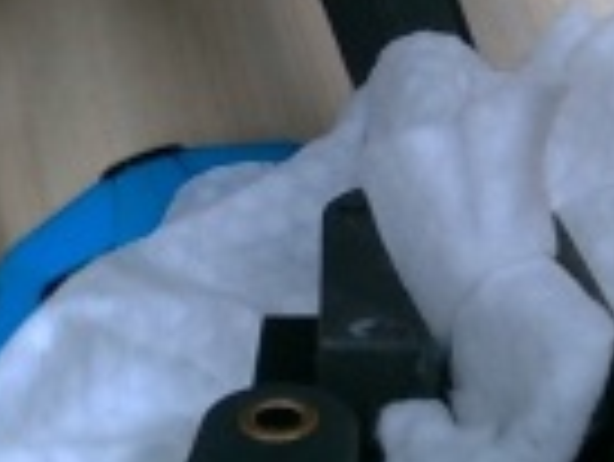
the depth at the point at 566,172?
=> 9.0 cm
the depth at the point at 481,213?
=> 7.9 cm
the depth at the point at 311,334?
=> 8.5 cm
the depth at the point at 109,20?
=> 16.2 cm
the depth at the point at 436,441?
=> 7.3 cm
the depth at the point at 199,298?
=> 8.9 cm
